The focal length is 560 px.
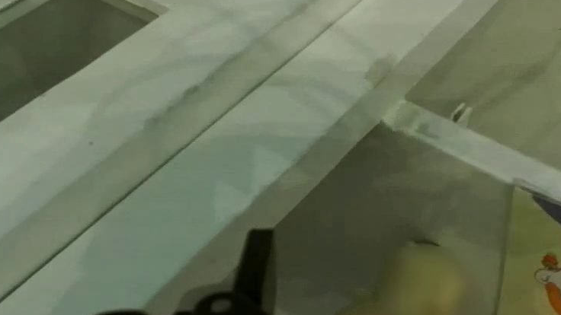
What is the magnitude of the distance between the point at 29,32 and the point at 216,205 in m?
0.175

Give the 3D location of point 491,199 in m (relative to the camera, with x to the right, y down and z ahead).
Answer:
(0.098, 0.020, 0.253)

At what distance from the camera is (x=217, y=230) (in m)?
0.215

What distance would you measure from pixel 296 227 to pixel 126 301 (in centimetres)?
23.5

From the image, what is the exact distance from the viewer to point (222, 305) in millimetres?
115

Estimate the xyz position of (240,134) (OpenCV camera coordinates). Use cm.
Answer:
(-1.7, -1.0, 24.8)

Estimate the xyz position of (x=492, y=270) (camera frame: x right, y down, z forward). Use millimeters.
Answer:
(113, 60, 289)

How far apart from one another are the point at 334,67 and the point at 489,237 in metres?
0.114

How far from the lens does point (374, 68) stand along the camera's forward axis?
264 millimetres

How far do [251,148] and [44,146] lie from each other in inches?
3.18

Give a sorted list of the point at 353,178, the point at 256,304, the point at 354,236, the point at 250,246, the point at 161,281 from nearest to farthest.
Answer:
the point at 256,304, the point at 250,246, the point at 161,281, the point at 353,178, the point at 354,236

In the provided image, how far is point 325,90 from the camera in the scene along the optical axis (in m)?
0.257

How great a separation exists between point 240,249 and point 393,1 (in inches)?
5.99

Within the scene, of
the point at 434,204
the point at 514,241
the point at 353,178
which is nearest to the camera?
the point at 514,241

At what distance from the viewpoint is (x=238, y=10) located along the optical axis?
0.882ft

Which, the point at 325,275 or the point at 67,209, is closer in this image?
the point at 67,209

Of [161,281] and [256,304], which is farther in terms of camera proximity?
[161,281]

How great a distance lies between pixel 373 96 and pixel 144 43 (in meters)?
0.107

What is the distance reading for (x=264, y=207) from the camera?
0.760ft

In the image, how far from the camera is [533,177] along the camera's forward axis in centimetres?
23.3

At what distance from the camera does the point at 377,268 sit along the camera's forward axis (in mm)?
383

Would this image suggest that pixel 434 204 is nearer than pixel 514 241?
No

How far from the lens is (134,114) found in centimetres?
23.3
